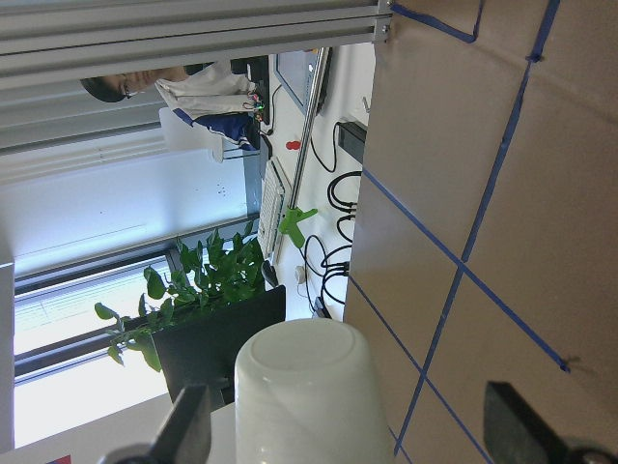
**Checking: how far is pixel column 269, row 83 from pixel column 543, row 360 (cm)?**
~94.8 cm

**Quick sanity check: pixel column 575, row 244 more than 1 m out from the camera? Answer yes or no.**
No

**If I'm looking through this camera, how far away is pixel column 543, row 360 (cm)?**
~47.5 cm

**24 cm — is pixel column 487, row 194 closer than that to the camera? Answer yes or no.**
No

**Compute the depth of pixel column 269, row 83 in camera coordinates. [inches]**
~46.4 in

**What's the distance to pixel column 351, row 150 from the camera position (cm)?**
~82.2 cm

